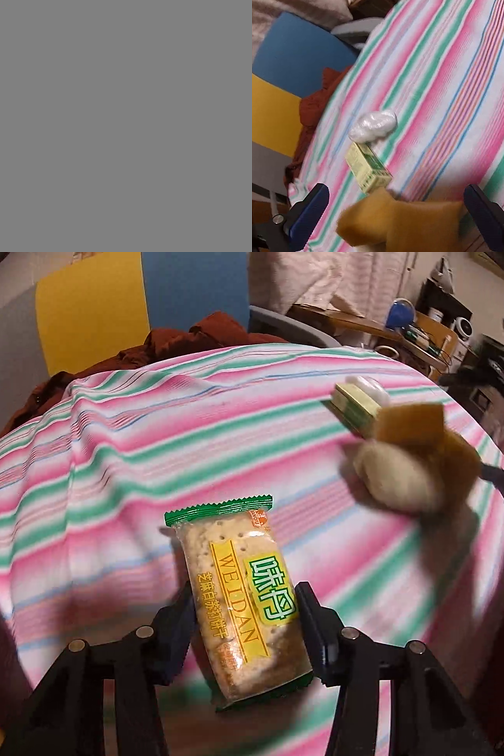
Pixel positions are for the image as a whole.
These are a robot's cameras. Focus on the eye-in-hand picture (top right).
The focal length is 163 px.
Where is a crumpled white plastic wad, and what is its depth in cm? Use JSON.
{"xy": [375, 123], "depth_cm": 20.5}
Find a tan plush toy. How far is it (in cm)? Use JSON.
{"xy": [407, 237], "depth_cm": 9.9}
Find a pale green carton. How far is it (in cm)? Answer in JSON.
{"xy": [367, 168], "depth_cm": 19.3}
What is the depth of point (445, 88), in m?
0.18
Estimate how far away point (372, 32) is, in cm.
32.9
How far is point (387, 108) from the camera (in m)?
0.24
